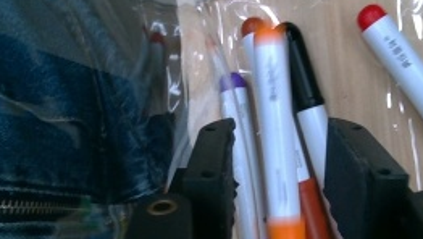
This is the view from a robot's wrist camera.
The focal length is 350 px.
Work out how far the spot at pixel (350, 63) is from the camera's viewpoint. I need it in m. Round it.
It's about 0.18 meters away.
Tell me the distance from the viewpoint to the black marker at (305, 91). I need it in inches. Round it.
The black marker at (305, 91) sits about 7 inches away.
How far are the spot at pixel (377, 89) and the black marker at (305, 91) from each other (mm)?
I'd say 40 millimeters.
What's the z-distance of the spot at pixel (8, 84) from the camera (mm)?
I'd say 189 millimeters.
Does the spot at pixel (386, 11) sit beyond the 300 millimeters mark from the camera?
No.
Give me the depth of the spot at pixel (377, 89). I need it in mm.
Maybe 175 millimeters.
